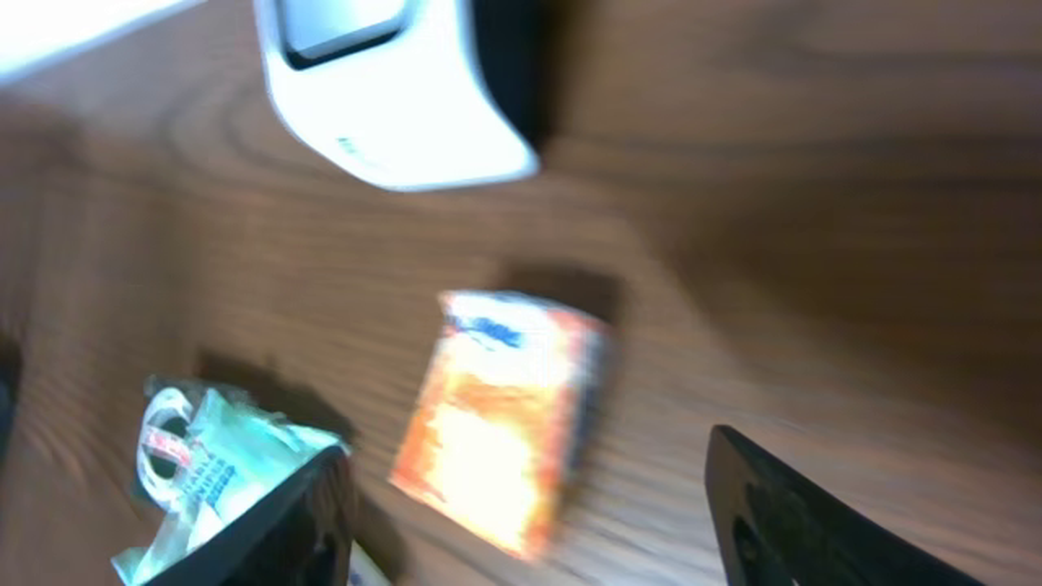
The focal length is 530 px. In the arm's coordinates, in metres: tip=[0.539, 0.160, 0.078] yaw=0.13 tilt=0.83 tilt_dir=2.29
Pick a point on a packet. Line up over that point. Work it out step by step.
Packet: at (494, 437)
Going straight down, the gripper lands at: (654, 458)
Gap right in the picture ≈ -0.039 m
Gap up in the picture ≈ 0.006 m
Picture right, in the arm's axes = (cos(yaw), sin(yaw)) = (cos(0.13), sin(0.13)) = (0.992, 0.130)
Picture up, in the arm's axes = (-sin(yaw), cos(yaw)) = (-0.130, 0.992)
Move = gap right × picture right + gap up × picture up = -0.039 × (0.992, 0.130) + 0.006 × (-0.130, 0.992) = (-0.039, 0.001) m
Target = tip + move = (0.539, 0.160) + (-0.039, 0.001) = (0.500, 0.161) m
Distance to move = √((-0.039)² + 0.001²) = 0.039 m
Lined up already (within 0.02 m)? 0.039 ≥ 0.02, so no
